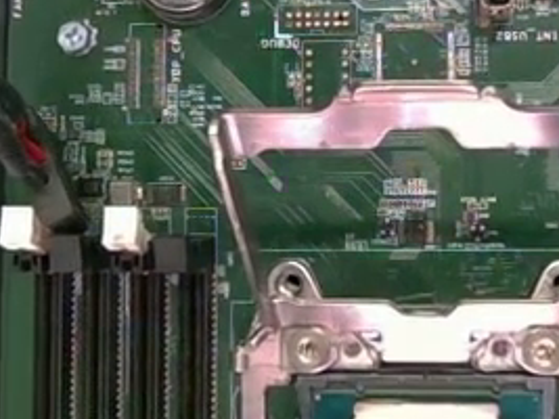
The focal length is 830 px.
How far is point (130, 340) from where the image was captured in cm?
17.7

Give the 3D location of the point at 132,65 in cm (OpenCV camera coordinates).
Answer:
(-3.1, -3.1, 18.0)

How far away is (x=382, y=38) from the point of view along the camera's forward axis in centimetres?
17.0

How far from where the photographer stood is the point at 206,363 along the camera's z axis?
0.175 metres

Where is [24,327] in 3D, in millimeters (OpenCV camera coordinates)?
(-52, 24, 182)

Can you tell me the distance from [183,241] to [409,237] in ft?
0.149

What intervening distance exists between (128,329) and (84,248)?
0.023 meters

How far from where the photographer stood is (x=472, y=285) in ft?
0.547

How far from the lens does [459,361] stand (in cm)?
16.2

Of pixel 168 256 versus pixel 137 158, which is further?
pixel 137 158

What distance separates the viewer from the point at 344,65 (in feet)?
0.563

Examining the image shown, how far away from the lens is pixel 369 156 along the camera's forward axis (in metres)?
0.170

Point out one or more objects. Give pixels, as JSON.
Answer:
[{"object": "cpu cover", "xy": [419, 109]}]

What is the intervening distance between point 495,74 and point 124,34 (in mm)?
79

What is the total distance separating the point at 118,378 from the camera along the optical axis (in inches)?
7.04

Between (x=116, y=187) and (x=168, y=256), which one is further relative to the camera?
(x=116, y=187)

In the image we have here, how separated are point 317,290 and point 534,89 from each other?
6.1cm
